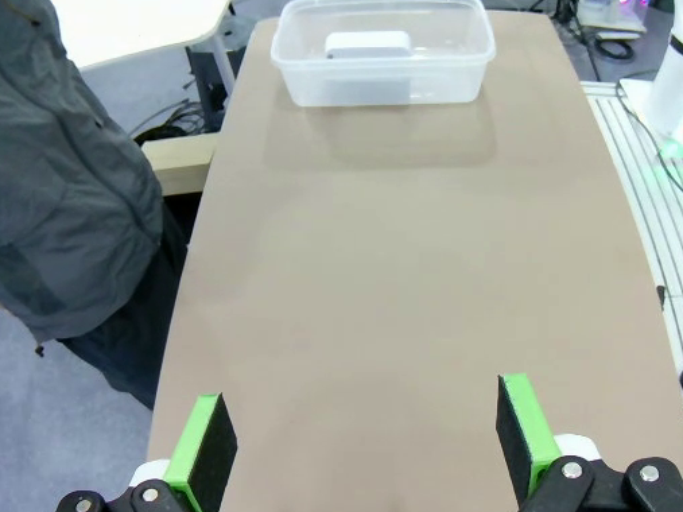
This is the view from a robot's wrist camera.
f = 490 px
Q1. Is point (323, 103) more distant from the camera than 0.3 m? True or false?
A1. True.

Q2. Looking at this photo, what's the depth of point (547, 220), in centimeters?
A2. About 59.2 cm.

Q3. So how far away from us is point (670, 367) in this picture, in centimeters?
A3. About 46.6 cm.

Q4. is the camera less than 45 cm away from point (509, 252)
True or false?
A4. False.

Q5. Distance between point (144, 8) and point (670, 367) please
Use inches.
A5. About 50.8 in.

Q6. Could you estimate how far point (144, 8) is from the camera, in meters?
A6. About 1.052 m.

